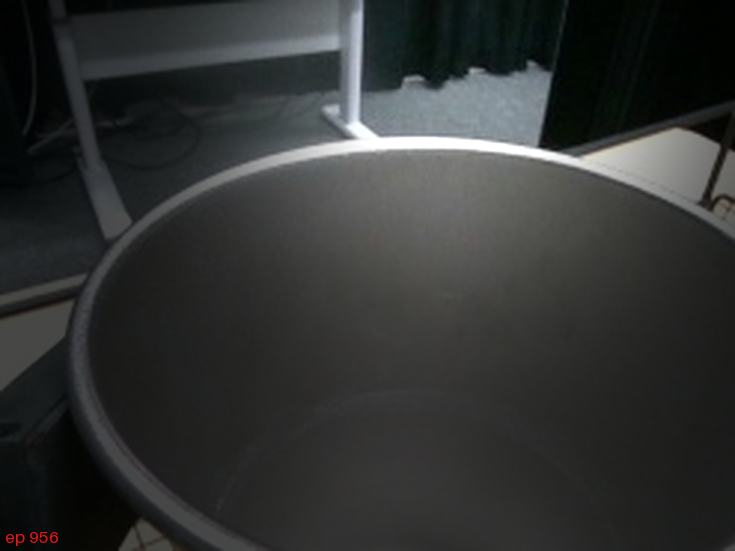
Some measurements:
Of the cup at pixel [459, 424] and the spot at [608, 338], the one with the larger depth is the cup at pixel [459, 424].
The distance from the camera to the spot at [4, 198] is 1567 mm.
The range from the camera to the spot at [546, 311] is 99 mm.
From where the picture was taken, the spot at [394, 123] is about 1951 mm away.
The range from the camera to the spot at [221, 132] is 1872 mm.
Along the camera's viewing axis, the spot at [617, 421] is 93 mm out.
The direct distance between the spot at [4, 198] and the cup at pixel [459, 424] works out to 1716 mm.
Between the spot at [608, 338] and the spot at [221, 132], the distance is 1883 mm.
